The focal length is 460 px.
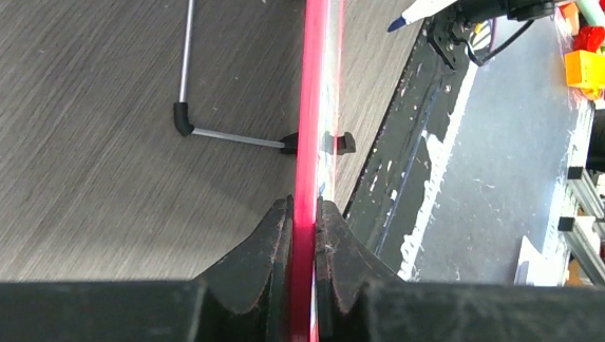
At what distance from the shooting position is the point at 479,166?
65.3 cm

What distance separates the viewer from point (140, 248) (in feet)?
1.07

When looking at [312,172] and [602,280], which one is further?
[602,280]

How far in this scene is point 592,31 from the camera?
0.91m

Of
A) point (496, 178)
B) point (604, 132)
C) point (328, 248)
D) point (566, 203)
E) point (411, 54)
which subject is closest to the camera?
point (328, 248)

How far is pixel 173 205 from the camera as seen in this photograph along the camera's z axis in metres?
0.34

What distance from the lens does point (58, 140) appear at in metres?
0.29

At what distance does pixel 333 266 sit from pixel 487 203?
0.63 m

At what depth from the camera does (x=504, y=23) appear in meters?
0.71

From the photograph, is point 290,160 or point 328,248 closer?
point 328,248

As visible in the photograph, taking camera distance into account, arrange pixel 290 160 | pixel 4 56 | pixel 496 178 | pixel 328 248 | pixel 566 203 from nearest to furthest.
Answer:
pixel 328 248
pixel 4 56
pixel 290 160
pixel 496 178
pixel 566 203

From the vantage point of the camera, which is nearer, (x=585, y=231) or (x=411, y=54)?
(x=411, y=54)

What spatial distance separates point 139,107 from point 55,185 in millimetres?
78

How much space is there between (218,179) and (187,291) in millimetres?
341

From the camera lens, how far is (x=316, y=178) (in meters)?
0.12

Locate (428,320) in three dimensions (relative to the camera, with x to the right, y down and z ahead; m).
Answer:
(0.009, 0.011, 0.033)

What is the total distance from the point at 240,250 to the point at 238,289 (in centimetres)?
2.2

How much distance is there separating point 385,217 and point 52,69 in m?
0.35

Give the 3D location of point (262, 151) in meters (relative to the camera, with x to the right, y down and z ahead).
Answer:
(-0.035, -0.017, 0.400)

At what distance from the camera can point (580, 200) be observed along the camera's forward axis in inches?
35.85

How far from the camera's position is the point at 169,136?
342mm

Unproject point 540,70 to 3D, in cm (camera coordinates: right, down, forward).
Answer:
(43.3, -18.4, 81.7)

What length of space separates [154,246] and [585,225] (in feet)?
2.88
